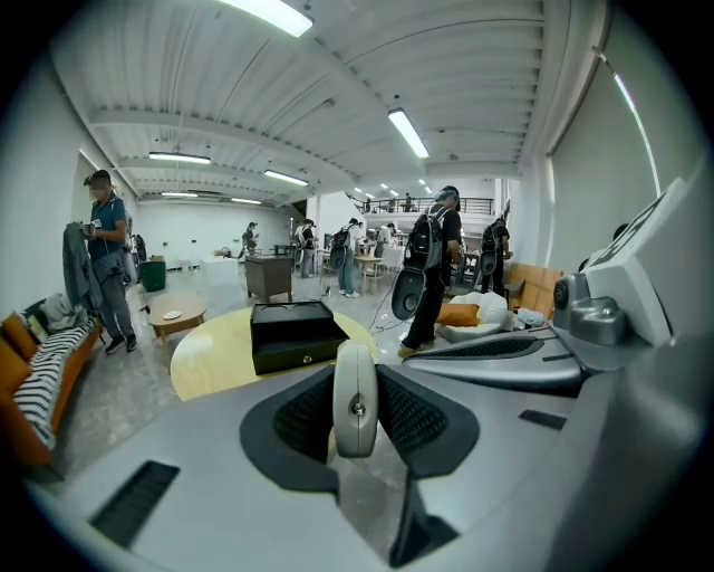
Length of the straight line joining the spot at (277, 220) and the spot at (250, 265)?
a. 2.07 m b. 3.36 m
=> b
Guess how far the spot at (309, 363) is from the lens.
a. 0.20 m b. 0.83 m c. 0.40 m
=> c
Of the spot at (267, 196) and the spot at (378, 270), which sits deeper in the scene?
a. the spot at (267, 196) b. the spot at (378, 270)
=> a
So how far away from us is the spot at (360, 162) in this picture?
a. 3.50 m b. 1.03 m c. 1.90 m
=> a
